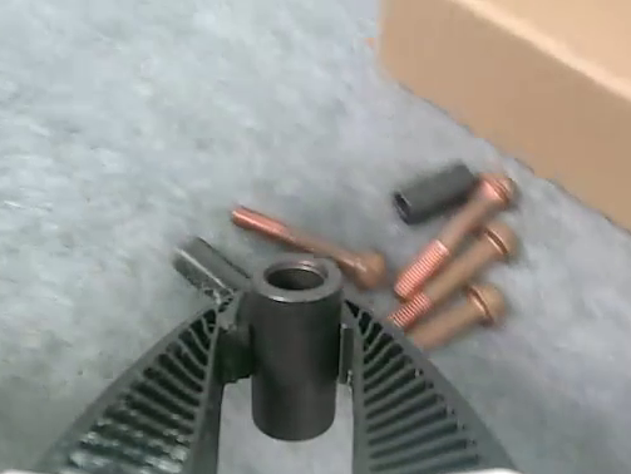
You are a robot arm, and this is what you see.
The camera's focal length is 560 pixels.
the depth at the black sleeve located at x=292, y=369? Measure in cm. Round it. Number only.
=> 12
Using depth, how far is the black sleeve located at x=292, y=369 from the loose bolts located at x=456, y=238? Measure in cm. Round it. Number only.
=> 14
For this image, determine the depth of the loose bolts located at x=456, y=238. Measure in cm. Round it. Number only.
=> 25
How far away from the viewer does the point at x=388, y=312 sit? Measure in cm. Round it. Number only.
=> 24
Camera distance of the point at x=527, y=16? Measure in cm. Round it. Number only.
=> 31
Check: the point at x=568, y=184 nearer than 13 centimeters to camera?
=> Nope
